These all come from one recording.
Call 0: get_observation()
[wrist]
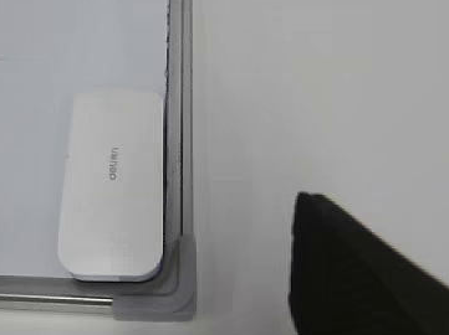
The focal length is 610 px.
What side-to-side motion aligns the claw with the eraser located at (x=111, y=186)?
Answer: 0.8 centimeters left
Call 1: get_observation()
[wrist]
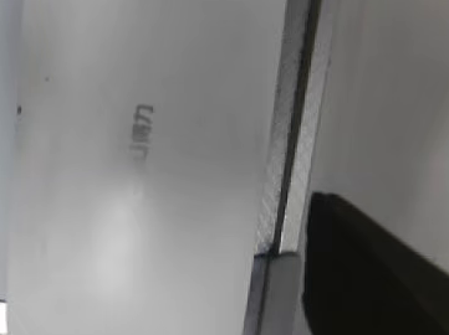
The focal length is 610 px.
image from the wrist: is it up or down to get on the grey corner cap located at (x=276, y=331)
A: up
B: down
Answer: B: down
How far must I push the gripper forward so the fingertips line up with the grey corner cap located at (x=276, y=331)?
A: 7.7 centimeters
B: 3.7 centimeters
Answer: B: 3.7 centimeters
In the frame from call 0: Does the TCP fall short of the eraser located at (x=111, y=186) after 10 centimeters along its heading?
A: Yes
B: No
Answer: A: Yes
